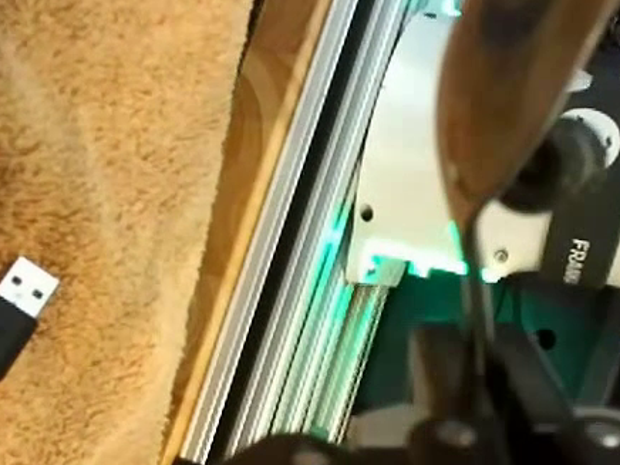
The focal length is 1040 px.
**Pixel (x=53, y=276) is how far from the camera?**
Approximately 0.271 m.

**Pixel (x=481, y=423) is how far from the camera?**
Approximately 0.132 m.

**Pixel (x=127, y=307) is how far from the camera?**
Approximately 0.315 m.

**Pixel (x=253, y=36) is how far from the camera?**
Approximately 0.557 m.

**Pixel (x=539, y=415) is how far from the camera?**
Approximately 0.136 m.

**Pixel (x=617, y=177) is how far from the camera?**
Approximately 0.552 m.

